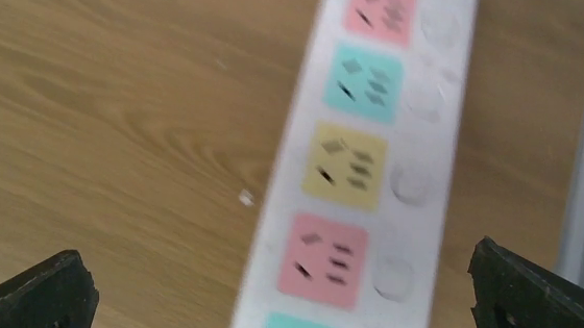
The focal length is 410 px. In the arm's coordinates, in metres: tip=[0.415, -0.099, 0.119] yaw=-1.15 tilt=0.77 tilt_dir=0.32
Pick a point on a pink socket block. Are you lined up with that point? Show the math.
Pink socket block: at (323, 262)
Going straight down, the gripper lands at: (264, 266)
Gap right in the picture ~ 0.026 m
Gap up in the picture ~ 0.002 m
Picture right, in the arm's axes = (cos(yaw), sin(yaw)) = (cos(-1.15), sin(-1.15)) = (0.408, -0.913)
Picture up, in the arm's axes = (-sin(yaw), cos(yaw)) = (0.913, 0.408)
Move = gap right * picture right + gap up * picture up = 0.026 * (0.408, -0.913) + 0.002 * (0.913, 0.408) = (0.012, -0.023) m
Goal = tip + move = (0.415, -0.099) + (0.012, -0.023) = (0.427, -0.122) m
Length of the move = sqrt(0.012**2 + (-0.023)**2) = 0.026 m
Lined up (within 0.02 m)? 0.026 >= 0.02, so no
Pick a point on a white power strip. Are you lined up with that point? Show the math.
White power strip: at (337, 292)
Going straight down, the gripper lands at: (264, 266)
Gap right in the picture ~ 0.030 m
Gap up in the picture ~ -0.010 m
Picture right, in the arm's axes = (cos(yaw), sin(yaw)) = (cos(-1.15), sin(-1.15)) = (0.408, -0.913)
Picture up, in the arm's axes = (-sin(yaw), cos(yaw)) = (0.913, 0.408)
Move = gap right * picture right + gap up * picture up = 0.030 * (0.408, -0.913) + (-0.010) * (0.913, 0.408) = (0.003, -0.031) m
Goal = tip + move = (0.415, -0.099) + (0.003, -0.031) = (0.418, -0.130) m
Length of the move = sqrt(0.003**2 + (-0.031)**2) = 0.031 m
Lined up (within 0.02 m)? 0.031 >= 0.02, so no
